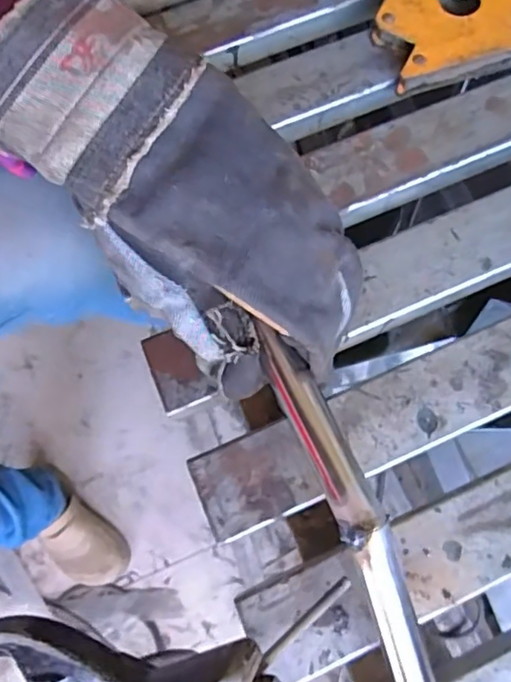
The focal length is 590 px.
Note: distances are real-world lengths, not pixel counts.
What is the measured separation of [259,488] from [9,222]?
0.26 m

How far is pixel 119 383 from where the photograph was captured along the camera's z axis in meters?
1.24

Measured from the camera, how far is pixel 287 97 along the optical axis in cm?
39.4

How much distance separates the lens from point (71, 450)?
3.945 feet

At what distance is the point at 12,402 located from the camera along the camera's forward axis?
1.23m

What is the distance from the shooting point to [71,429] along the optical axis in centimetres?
120.7

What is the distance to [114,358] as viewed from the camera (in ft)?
4.14

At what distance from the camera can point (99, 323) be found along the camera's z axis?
4.165 ft

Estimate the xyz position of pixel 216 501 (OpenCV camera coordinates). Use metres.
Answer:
(-0.018, 0.086, 0.326)

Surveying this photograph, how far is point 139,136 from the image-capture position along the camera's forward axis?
9.36 inches

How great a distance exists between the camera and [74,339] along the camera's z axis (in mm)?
1258

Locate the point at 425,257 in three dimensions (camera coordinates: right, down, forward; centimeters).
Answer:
(10.7, -5.3, 35.2)

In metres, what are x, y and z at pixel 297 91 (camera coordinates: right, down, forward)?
(0.031, -0.173, 0.396)
